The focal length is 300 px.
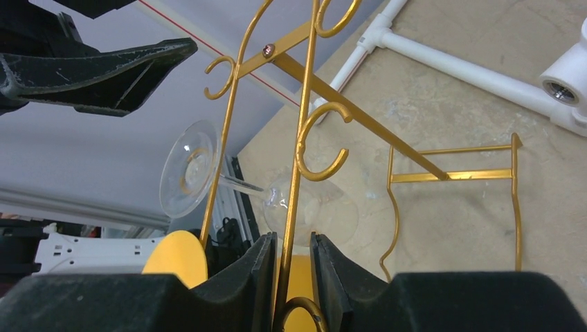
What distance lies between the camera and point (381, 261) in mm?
442

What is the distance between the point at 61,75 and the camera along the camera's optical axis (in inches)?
6.86

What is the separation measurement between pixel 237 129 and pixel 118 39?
309mm

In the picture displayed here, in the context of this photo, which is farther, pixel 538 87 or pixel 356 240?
pixel 356 240

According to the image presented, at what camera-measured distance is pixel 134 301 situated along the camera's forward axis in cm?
3.1

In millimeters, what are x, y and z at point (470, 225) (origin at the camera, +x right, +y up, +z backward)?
(218, -70, -381)

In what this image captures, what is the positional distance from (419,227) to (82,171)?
728mm

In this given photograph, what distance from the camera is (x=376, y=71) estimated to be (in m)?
0.552

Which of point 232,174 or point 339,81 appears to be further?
point 232,174

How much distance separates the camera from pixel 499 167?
37.7cm

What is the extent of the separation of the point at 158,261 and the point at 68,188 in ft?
2.262

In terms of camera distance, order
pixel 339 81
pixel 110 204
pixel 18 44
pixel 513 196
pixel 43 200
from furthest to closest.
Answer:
1. pixel 110 204
2. pixel 43 200
3. pixel 339 81
4. pixel 513 196
5. pixel 18 44

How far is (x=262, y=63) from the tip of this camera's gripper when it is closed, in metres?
0.106

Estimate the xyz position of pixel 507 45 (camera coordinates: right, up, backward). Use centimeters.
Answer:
(29.1, 17.3, -41.4)

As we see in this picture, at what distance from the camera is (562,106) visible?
325 millimetres

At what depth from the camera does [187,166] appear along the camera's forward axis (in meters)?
0.210

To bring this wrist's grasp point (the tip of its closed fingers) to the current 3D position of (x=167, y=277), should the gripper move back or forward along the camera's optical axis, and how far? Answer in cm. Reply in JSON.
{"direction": "back", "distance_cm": 11.4}

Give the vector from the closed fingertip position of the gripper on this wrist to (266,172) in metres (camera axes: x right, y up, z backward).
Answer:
(-0.072, 0.021, -0.529)

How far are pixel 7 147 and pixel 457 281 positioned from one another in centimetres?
81.9

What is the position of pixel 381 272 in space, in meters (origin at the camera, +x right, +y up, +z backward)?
(0.121, -0.149, -0.439)

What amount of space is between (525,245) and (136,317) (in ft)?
1.371

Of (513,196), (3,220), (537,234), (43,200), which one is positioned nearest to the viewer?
(537,234)

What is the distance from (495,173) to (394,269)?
0.603 feet

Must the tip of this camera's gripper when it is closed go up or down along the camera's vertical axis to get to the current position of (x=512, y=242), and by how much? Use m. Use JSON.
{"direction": "down", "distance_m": 0.058}

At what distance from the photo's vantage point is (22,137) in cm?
58.7

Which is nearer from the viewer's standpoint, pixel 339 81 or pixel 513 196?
pixel 513 196

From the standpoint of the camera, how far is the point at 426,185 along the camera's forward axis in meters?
0.432
